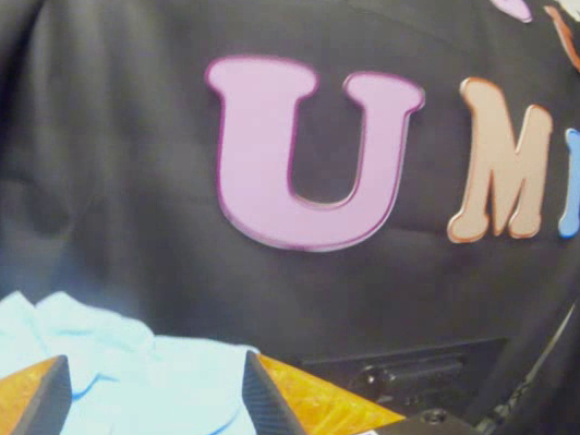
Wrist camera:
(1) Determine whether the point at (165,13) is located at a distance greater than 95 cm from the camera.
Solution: nope
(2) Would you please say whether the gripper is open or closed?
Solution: It is open.
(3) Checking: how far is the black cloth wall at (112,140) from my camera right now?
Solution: ~44.2 cm
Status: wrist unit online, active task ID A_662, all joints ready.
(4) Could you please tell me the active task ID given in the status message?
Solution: A_662
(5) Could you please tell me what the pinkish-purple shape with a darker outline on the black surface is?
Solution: A letter U
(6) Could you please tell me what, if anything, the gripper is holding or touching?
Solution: It appears to be touching a crumpled, pale blue-white cloth-like item between its fingers.
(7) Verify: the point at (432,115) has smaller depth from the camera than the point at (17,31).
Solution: nope
